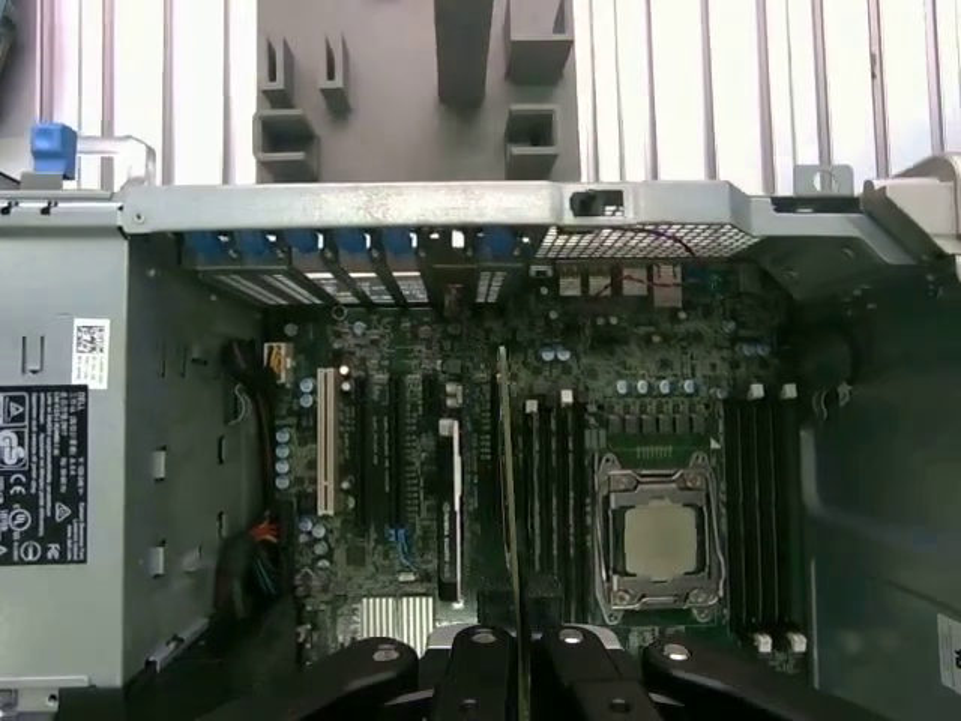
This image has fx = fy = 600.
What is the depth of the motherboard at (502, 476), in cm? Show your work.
Actual size: about 30.5 cm
Edges: (274, 486), (778, 465)
Apparent size = sqrt((778 - 274)^2 + (486 - 465)^2) = 504 px
Distance from the camera = focal length * actual size / apparent size = 600 * 30.5 / 504 = 36.3 cm
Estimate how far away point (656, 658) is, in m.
0.11
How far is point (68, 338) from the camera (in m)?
0.21
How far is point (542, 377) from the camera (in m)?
0.36
